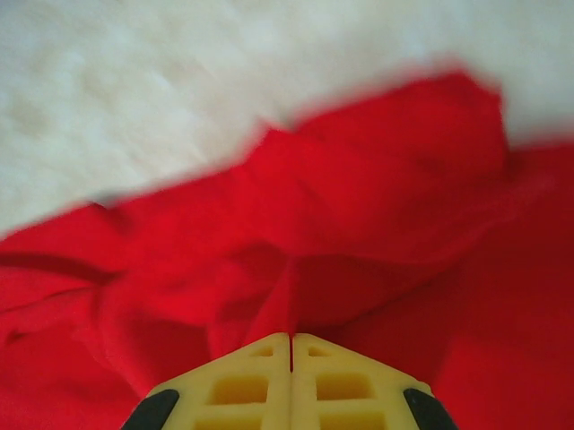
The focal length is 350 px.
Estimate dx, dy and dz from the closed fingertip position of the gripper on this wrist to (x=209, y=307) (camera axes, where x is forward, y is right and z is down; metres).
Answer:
(0.134, -0.051, 0.022)

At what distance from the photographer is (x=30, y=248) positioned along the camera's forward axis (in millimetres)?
318

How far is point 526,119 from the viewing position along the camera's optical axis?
0.590ft

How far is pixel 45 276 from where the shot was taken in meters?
0.298

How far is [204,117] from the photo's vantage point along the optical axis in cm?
28.2

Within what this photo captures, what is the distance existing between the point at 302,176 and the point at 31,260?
0.861ft

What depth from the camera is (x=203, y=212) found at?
0.825 ft

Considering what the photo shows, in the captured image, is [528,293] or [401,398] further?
[528,293]

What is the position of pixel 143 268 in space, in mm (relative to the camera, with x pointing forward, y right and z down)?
(262, -107, 37)

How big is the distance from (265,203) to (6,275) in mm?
254

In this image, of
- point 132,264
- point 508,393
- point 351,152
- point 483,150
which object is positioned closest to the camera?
point 508,393

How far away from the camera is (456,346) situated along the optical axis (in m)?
0.166

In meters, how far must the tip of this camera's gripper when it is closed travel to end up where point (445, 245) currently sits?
0.115

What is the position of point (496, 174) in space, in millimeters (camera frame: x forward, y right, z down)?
(177, 106, -23)

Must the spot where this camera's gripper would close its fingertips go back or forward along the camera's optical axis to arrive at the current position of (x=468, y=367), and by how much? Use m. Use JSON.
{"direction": "forward", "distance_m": 0.068}

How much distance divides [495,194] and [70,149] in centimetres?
37.7

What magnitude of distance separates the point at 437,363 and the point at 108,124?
339mm

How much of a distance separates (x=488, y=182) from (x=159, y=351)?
0.711ft

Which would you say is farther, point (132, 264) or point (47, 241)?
point (47, 241)

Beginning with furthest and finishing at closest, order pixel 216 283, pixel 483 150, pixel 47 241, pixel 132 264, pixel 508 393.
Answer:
pixel 47 241 > pixel 132 264 > pixel 216 283 > pixel 483 150 > pixel 508 393

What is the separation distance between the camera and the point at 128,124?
323 mm

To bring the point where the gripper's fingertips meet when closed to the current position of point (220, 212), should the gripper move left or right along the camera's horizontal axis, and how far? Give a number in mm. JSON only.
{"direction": "left", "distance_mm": 47}

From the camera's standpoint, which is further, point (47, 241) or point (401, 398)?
point (47, 241)

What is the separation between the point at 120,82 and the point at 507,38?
0.326m

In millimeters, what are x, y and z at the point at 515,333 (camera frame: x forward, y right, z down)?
(158, 103, 52)

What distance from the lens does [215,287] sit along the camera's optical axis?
0.748 ft

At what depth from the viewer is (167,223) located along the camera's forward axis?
10.38 inches
